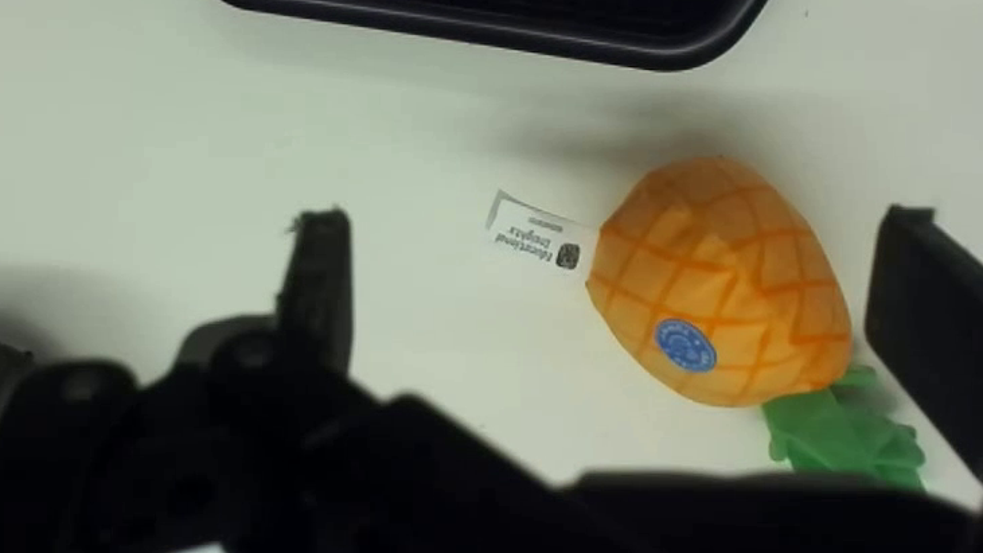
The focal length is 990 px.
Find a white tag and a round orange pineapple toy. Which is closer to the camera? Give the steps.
White tag: at (529, 230), depth ≈ 43.7 cm
Round orange pineapple toy: at (714, 291), depth ≈ 32.6 cm
Depths: 32.6 < 43.7
Answer: round orange pineapple toy
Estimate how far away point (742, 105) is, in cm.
40.7
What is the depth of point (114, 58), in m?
0.471
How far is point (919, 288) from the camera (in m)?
0.146
